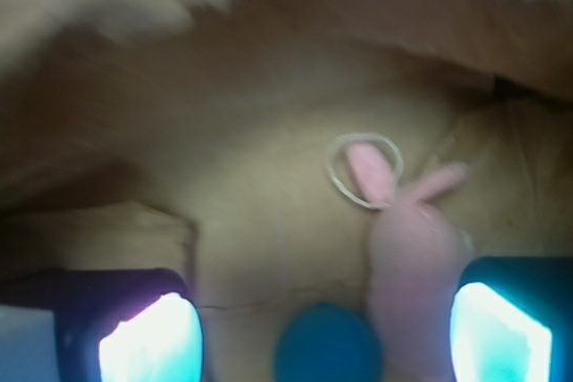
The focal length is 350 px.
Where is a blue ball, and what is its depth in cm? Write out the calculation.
Position in the image: (329, 362)
Edge pixels: (273, 360), (382, 360)
Span in pixels = 382 - 273 = 109 px
True span ~ 3.8 cm
Distance from the camera = focal length * true span / span in pixels = 350 * 3.8 / 109 = 12.2 cm
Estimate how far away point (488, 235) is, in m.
0.146
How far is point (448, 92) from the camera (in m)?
0.143
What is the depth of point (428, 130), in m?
0.143
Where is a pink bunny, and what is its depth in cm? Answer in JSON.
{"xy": [408, 265], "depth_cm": 11.5}
